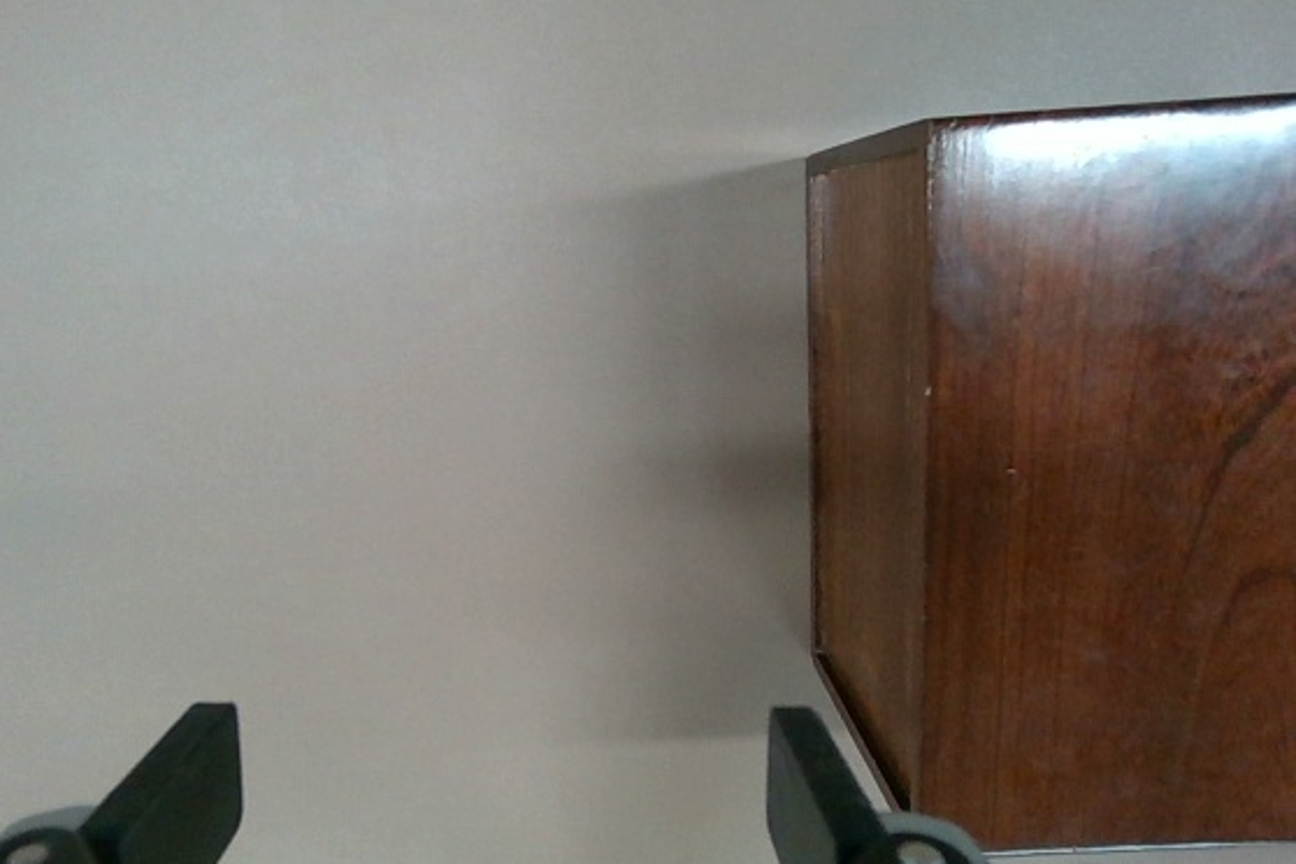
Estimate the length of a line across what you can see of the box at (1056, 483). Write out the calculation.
Physical span ≈ 34.3 cm
Opposite edges: (1050, 113), (1062, 847)
Apparent span = sqrt((1062 - 1050)^2 + (847 - 113)^2) = 734 px
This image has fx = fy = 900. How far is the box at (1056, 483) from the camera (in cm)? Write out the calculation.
Distance from the camera = focal length * physical span / apparent span = 900 * 34.3 / 734 = 42.1 cm
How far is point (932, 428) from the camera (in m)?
0.39
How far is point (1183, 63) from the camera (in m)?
0.56
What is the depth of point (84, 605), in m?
0.65
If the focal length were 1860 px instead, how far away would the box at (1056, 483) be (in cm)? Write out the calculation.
Distance from the camera = focal length * physical span / apparent span = 1860 * 34.3 / 734 = 86.9 cm
